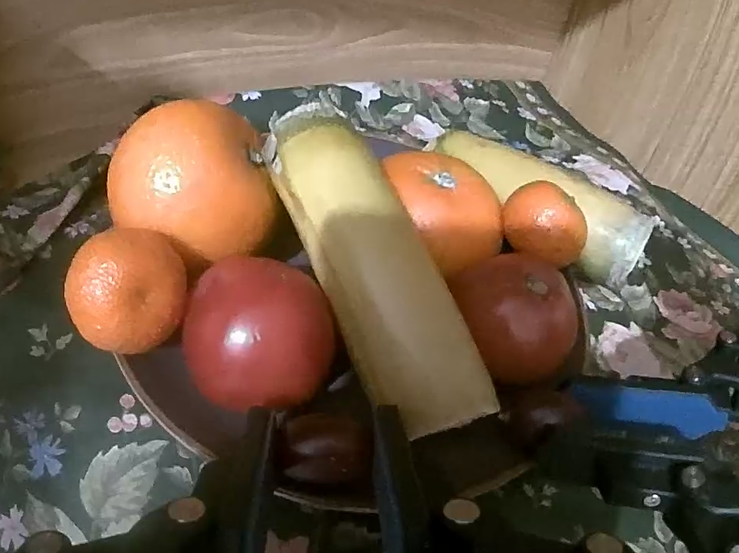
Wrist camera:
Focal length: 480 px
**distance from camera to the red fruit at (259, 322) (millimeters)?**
127 mm

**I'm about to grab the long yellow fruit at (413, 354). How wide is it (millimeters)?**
33 mm

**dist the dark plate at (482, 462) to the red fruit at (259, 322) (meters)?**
0.081 m

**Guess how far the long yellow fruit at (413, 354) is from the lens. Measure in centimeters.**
13.0 cm

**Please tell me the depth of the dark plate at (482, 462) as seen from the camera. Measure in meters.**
0.137 m

